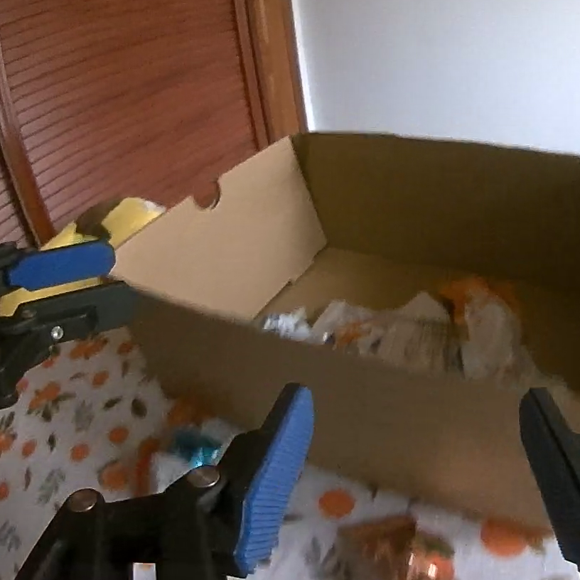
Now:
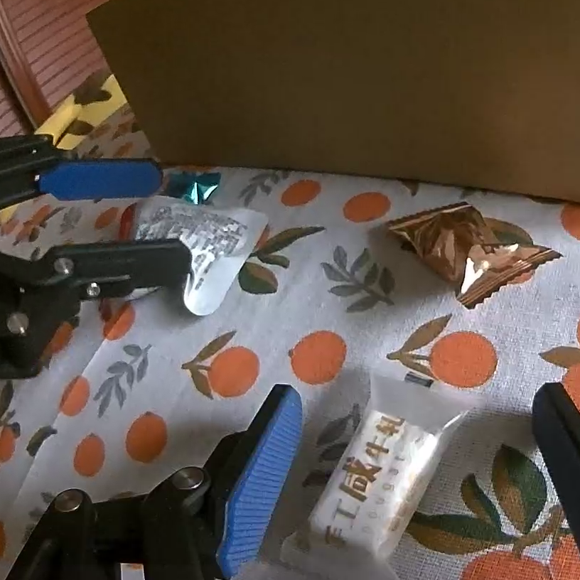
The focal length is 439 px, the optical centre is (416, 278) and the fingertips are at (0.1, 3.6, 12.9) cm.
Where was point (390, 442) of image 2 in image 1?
out of view
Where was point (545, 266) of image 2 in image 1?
[459, 577]
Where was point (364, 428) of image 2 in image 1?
out of view
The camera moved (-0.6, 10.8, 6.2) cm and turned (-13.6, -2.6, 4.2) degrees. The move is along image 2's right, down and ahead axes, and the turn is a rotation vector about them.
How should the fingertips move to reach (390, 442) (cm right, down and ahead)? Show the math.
Same point in image 1: out of view, so can't triangulate
Estimated depth ~ 10.7 cm
Right of the camera ~ -0.7 cm
Down from the camera ~ 4.2 cm
Offset = (right, down, depth) - fingertips = (-0.7, 4.2, 10.7) - (0.1, 3.6, 12.9) = (-0.8, 0.6, -2.2) cm
Would closing now pinch that exact spot? yes
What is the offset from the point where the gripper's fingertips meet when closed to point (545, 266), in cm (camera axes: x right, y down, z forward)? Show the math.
Same point in image 1: (459, 577)
Lens distortion: too large to triangulate
Estimated depth ~ 15.6 cm
Right of the camera = (x - centre x) * depth / focal length = (545 - 416) * 15.6 / 439 = 4.6 cm
Down from the camera = (y - centre y) * depth / focal length = (266 - 278) * 15.6 / 439 = -0.4 cm
Offset = (right, down, depth) - fingertips = (4.6, -0.4, 15.6) - (0.1, 3.6, 12.9) = (4.5, -4.0, 2.7) cm
Would closing now pinch that exact spot? no
